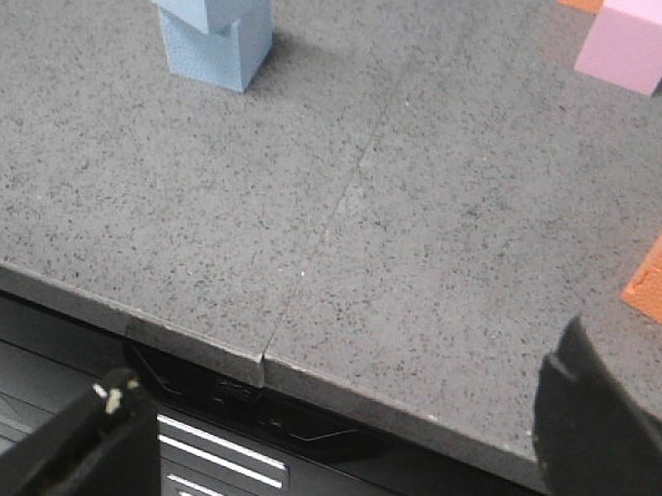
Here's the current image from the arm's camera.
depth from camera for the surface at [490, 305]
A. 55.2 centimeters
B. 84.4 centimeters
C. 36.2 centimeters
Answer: C.
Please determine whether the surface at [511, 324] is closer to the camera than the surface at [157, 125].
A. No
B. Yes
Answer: B.
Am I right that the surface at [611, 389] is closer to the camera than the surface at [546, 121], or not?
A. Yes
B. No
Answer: A.
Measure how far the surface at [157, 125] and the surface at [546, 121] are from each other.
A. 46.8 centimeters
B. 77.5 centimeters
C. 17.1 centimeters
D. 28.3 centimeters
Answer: D.
